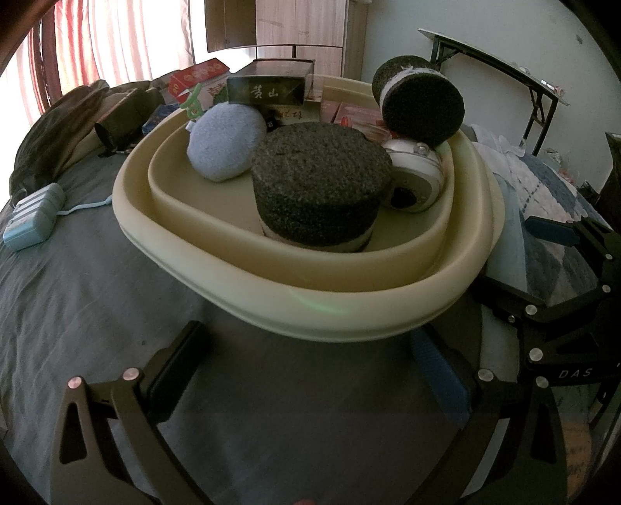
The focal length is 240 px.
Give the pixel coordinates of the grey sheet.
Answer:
[97,311]

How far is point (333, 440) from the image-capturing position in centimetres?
8.0

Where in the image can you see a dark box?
(266, 91)

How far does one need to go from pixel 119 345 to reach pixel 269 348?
0.301 ft

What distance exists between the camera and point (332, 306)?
0.062 meters

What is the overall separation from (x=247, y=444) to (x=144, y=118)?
408 mm

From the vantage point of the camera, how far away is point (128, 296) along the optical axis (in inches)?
4.70

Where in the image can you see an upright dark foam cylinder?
(322, 187)

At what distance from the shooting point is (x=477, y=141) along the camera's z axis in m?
0.204

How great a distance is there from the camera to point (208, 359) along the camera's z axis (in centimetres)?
10.2

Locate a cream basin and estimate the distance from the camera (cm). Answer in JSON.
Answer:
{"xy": [272, 307], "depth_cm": 6.3}

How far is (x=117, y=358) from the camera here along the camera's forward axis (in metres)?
0.095

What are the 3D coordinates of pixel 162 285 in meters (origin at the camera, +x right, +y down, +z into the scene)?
(-0.088, 0.018, 0.126)

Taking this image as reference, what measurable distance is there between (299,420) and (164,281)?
109mm

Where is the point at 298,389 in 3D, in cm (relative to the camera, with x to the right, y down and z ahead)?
(-0.3, 6.0, 9.5)

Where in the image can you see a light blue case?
[33,216]

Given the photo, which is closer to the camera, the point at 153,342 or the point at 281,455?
the point at 281,455

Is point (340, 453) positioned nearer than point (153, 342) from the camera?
Yes

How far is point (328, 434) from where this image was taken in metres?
0.082

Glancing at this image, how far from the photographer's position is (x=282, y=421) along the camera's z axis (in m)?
0.086

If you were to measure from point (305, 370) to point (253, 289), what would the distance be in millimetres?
59
